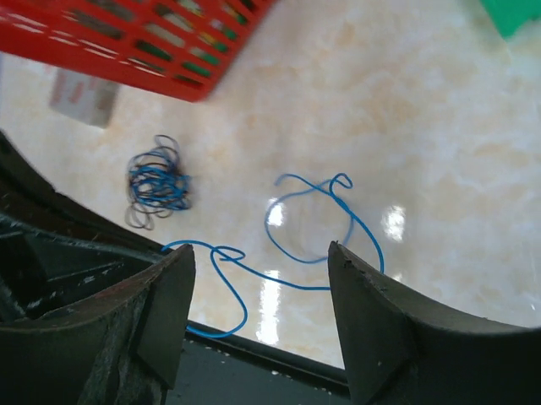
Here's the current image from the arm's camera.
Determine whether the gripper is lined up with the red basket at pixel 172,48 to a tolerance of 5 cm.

Nope.

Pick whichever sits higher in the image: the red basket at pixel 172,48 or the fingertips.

The red basket at pixel 172,48.

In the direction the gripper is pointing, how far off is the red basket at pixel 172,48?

19 cm.

